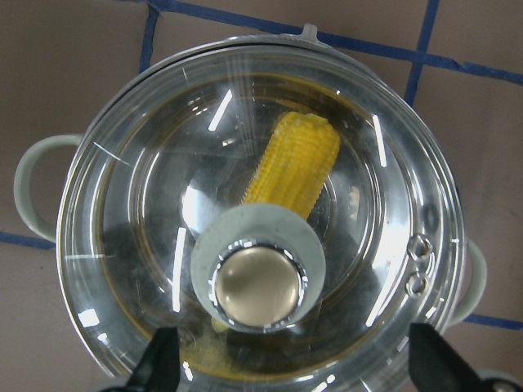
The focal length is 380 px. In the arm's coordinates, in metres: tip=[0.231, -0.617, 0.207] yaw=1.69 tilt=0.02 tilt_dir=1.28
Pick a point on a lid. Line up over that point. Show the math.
Lid: at (167, 158)
Spot straight below the gripper: (288, 319)
Error right in the image ~ -0.087 m
Error up in the image ~ 0.075 m
Image right, in the arm's axes = (cos(yaw), sin(yaw)) = (cos(1.69), sin(1.69)) = (-0.119, 0.993)
Image up, in the arm's axes = (-sin(yaw), cos(yaw)) = (-0.993, -0.119)
Move = error right * image right + error up * image up = -0.087 * (-0.119, 0.993) + 0.075 * (-0.993, -0.119) = (-0.064, -0.095) m
Target = tip + move = (0.231, -0.617) + (-0.064, -0.095) = (0.167, -0.712) m
Distance to move = sqrt((-0.064)**2 + (-0.095)**2) = 0.115 m
Lined up to begin with (within 0.02 m)? 0.115 >= 0.02, so no
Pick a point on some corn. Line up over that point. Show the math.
Corn: at (300, 154)
Spot straight below the gripper: (288, 319)
Error right in the image ~ 0.016 m
Error up in the image ~ 0.077 m
Image right, in the arm's axes = (cos(yaw), sin(yaw)) = (cos(1.69), sin(1.69)) = (-0.119, 0.993)
Image up, in the arm's axes = (-sin(yaw), cos(yaw)) = (-0.993, -0.119)
Move = error right * image right + error up * image up = 0.016 * (-0.119, 0.993) + 0.077 * (-0.993, -0.119) = (-0.078, 0.007) m
Target = tip + move = (0.231, -0.617) + (-0.078, 0.007) = (0.153, -0.610) m
Distance to move = sqrt((-0.078)**2 + 0.007**2) = 0.078 m
Lined up to begin with (within 0.02 m)? 0.078 >= 0.02, so no
